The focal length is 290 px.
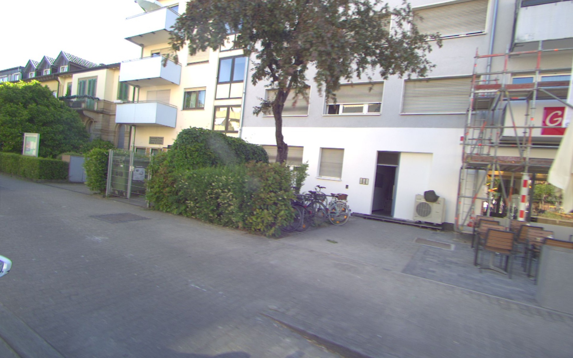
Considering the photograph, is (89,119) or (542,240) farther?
(89,119)

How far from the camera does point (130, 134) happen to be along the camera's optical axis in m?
21.3

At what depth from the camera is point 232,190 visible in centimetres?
680

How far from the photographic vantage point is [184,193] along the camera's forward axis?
8.01 m

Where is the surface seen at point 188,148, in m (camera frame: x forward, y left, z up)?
(8.41, 2.84, 1.06)

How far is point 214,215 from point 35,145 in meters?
12.8

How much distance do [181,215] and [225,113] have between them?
453 inches

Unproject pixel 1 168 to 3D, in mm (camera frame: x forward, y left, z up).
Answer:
(14154, 13735, 841)

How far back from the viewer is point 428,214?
1102 centimetres

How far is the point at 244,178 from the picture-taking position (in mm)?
6935

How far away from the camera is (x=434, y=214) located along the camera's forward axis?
1074cm

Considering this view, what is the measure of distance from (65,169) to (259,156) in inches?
357

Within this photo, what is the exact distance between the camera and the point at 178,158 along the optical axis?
27.5 ft

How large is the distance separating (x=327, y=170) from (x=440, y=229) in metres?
5.26

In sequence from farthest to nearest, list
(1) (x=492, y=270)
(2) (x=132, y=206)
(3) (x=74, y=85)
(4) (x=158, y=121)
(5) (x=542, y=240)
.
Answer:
(3) (x=74, y=85)
(4) (x=158, y=121)
(2) (x=132, y=206)
(5) (x=542, y=240)
(1) (x=492, y=270)

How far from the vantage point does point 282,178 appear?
6.74 m

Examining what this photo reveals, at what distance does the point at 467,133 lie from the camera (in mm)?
8895

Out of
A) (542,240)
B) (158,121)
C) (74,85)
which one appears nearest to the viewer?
(542,240)

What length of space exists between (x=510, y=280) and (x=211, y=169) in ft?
24.2

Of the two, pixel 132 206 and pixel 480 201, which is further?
pixel 480 201

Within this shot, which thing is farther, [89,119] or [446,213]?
[89,119]

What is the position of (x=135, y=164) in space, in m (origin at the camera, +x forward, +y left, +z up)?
(9.94, 5.14, 0.74)

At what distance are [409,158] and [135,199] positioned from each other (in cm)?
1036
